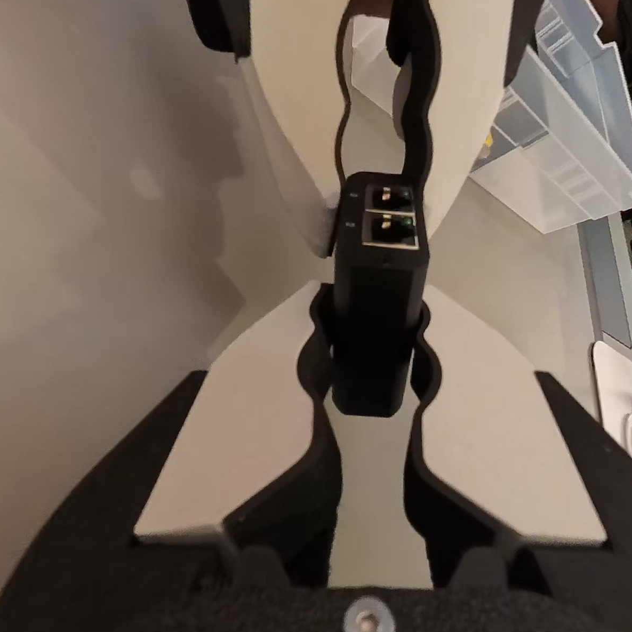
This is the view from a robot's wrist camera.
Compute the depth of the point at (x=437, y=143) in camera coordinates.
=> about 122 millimeters
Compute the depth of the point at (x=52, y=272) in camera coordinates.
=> about 170 millimeters
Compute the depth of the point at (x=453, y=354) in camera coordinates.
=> about 94 millimeters
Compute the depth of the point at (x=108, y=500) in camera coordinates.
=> about 70 millimeters
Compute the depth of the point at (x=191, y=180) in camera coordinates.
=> about 213 millimeters
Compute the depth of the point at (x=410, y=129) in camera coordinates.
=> about 128 millimeters
